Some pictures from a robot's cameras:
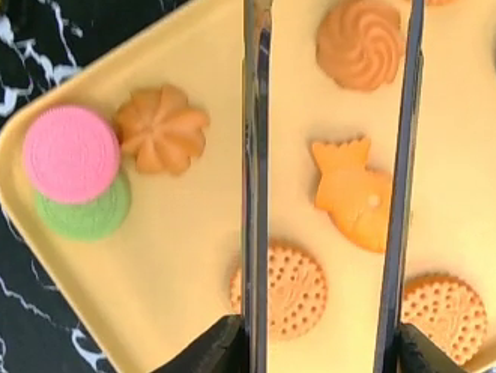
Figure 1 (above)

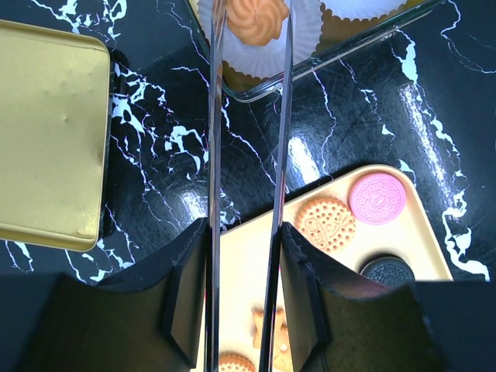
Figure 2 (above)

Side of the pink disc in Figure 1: left.
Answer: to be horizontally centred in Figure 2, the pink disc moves left.
